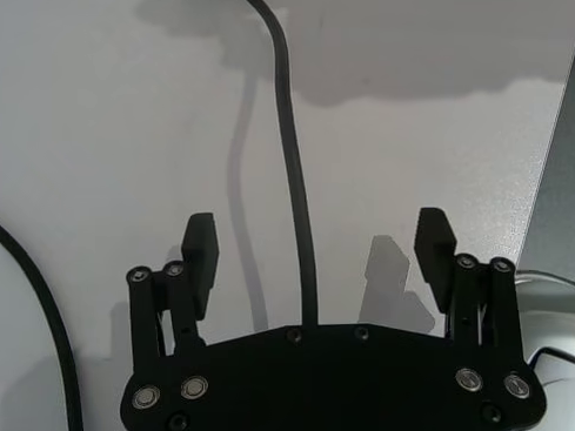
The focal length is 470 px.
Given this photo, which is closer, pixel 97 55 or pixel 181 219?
pixel 181 219

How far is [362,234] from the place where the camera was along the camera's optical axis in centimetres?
18.5

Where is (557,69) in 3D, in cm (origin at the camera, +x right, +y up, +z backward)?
(11.8, 6.4, -19.5)

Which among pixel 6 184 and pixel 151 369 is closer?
pixel 151 369

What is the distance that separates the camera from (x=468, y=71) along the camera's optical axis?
0.20 m

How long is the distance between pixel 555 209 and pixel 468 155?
935 mm

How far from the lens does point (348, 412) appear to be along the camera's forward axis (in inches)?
3.76

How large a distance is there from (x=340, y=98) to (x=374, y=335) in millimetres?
119

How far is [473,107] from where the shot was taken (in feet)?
0.64

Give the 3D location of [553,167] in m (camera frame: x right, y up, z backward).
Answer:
(0.588, 0.107, -0.998)

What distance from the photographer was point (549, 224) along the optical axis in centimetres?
97.0

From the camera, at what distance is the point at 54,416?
0.584 ft

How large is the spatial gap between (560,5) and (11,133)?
256mm

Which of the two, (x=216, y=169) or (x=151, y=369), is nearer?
(x=151, y=369)

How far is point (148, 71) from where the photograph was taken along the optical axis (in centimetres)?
21.3

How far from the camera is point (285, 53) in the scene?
8.21 inches

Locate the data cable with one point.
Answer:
(293, 150)

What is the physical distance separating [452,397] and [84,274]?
0.15m
